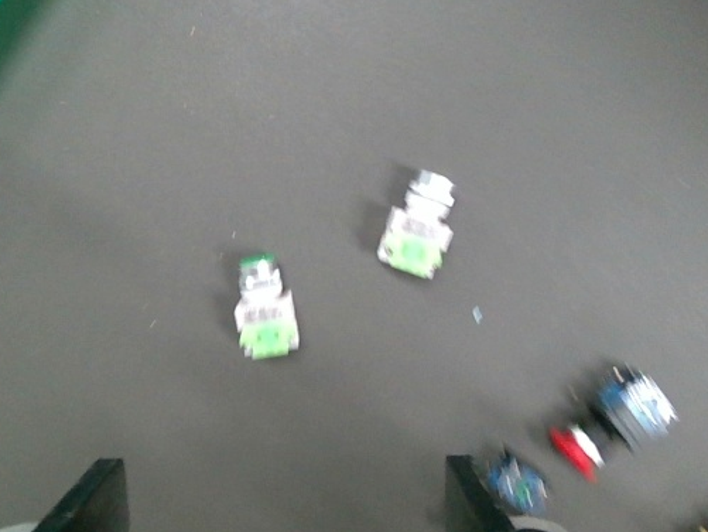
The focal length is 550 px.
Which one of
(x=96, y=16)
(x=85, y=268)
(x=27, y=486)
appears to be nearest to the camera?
(x=96, y=16)

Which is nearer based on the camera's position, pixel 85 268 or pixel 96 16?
pixel 96 16

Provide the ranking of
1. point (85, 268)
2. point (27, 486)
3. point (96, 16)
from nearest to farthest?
point (96, 16), point (85, 268), point (27, 486)

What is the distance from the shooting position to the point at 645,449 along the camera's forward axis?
1.352ft

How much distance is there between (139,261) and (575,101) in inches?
12.20

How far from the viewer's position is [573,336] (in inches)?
15.56

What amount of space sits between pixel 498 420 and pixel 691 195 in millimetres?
203

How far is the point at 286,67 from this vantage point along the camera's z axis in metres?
0.35

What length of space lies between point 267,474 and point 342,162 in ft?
0.77

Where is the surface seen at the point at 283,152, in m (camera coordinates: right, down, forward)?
(-0.047, -0.075, 0.363)

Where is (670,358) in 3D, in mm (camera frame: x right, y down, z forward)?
(227, 67, 402)

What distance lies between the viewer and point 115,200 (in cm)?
36.1

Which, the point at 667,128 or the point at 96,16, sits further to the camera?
the point at 667,128

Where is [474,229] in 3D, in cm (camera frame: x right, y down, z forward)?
(8.1, -2.4, 37.9)

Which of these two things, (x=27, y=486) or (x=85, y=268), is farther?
(x=27, y=486)

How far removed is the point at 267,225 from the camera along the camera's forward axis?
1.217ft

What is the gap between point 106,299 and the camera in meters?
0.37

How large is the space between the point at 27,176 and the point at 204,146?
0.396 ft

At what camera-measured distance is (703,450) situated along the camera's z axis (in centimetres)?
41.5

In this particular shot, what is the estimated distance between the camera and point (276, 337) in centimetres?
35.6

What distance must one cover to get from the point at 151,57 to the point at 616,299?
1.159 ft

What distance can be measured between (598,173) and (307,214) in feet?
0.65

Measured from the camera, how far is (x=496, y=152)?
1.217 ft
